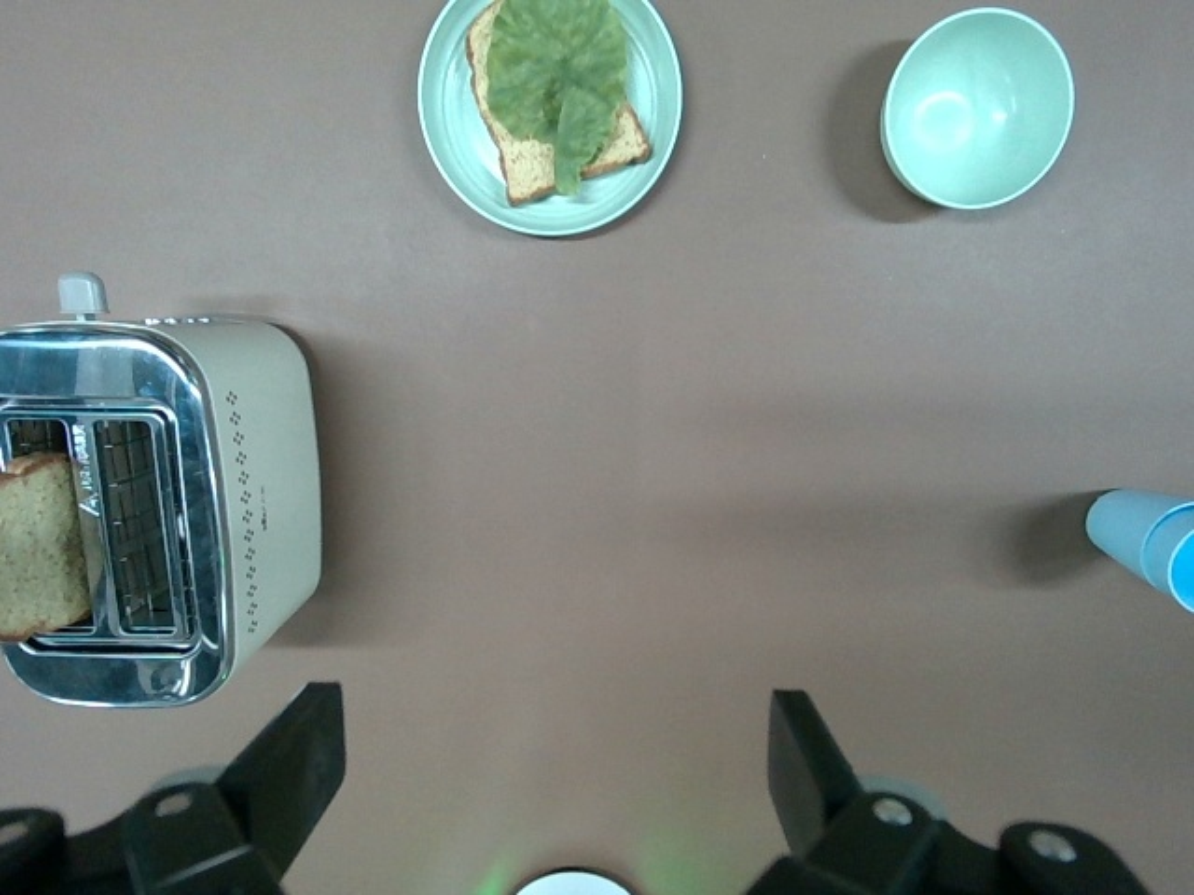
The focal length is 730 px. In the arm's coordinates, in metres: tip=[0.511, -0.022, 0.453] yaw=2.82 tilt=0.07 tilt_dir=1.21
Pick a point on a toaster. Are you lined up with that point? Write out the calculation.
Toaster: at (180, 418)
Going straight down, the gripper lands at: (592, 442)
Gap right in the picture ≈ -0.246 m
Gap up in the picture ≈ 0.046 m
Picture right, in the arm's axes = (cos(yaw), sin(yaw)) = (cos(2.82), sin(2.82)) = (-0.949, 0.316)
Picture up, in the arm's axes = (-sin(yaw), cos(yaw)) = (-0.316, -0.949)
Move = gap right · picture right + gap up · picture up = -0.246 · (-0.949, 0.316) + 0.046 · (-0.316, -0.949) = (0.219, -0.121) m
Goal = tip + move = (0.511, -0.022) + (0.219, -0.121) = (0.730, -0.143) m
Length of the move = √(0.219² + (-0.121)²) = 0.250 m
Lined up (within 0.02 m)? 0.250 ≥ 0.02, so no
